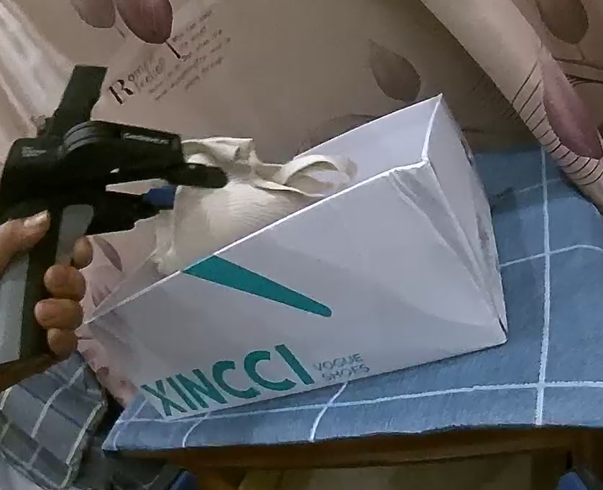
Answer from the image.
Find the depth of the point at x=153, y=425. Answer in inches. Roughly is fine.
about 14 in

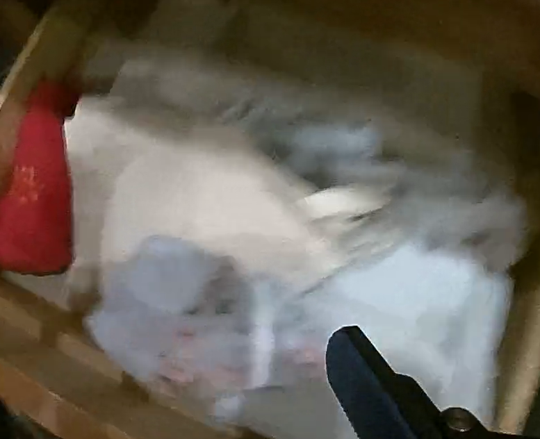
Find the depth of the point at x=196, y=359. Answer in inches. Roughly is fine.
about 7 in

